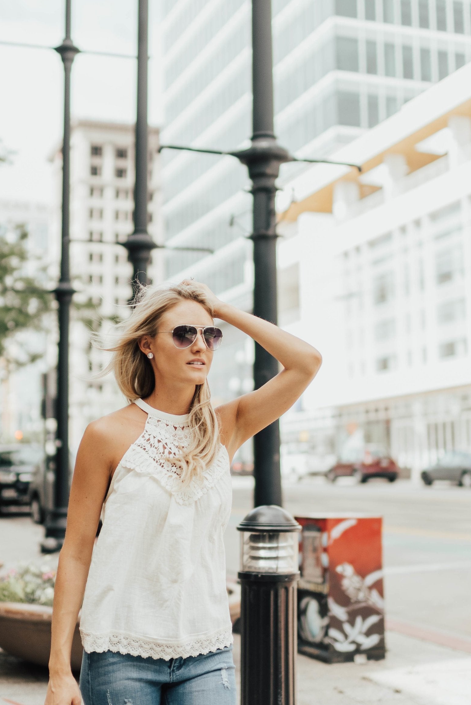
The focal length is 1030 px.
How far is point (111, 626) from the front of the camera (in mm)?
2372

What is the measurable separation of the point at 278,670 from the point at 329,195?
207 feet

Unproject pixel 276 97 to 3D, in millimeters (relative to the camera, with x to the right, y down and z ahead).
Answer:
(2640, -16574, 67211)

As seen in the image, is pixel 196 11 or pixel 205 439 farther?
pixel 196 11

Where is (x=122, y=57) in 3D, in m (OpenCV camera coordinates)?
(-1.41, -3.69, 12.86)

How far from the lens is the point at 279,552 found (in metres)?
3.77

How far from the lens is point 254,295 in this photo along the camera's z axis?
5547 millimetres

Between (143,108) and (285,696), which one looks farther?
(143,108)

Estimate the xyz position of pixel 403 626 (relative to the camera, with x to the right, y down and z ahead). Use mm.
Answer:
(1439, 2352, 8954)

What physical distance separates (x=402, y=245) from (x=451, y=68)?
10011mm

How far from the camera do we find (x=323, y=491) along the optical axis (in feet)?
125

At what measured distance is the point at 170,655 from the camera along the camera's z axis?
236 cm

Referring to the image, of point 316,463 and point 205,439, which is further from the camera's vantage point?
point 316,463

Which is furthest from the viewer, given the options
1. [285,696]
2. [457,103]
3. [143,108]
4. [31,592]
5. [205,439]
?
[457,103]

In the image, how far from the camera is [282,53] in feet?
213

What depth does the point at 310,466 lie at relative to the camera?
56.0 metres

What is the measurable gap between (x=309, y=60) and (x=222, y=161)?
16.7 meters

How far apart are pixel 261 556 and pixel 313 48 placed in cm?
6092

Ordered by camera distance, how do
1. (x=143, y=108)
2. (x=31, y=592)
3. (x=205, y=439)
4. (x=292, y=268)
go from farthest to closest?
(x=292, y=268) → (x=143, y=108) → (x=31, y=592) → (x=205, y=439)

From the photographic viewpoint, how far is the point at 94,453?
2.48 metres

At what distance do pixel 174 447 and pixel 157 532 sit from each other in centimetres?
21

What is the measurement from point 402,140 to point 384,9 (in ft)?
24.2

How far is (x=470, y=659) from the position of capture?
24.3 feet
